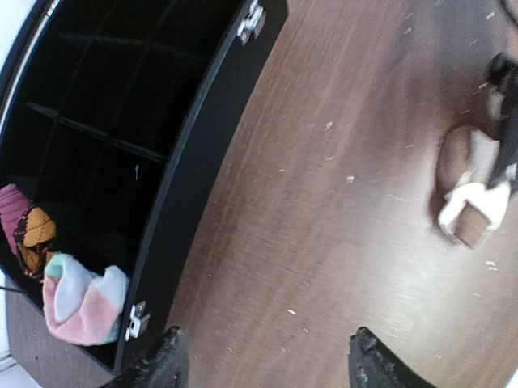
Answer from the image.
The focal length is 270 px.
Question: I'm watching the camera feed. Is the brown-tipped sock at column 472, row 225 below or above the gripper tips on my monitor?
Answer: Above

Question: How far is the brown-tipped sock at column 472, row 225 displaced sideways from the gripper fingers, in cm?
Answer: Right by 15.9 cm

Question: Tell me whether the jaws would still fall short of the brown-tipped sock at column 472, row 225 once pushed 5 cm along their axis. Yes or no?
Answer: Yes

